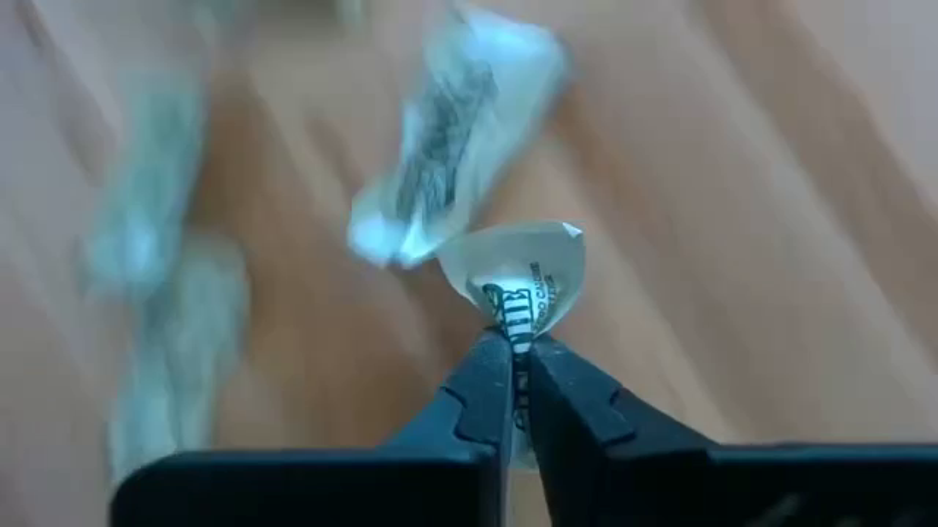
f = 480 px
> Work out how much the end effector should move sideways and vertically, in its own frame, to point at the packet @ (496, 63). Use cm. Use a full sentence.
The in-plane displacement from the gripper axis to the packet @ (496, 63) amounts to 0.6 centimetres left and 6.1 centimetres up.
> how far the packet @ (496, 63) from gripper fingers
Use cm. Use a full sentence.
The gap between the jaw tips and the packet @ (496, 63) is about 6.6 centimetres.
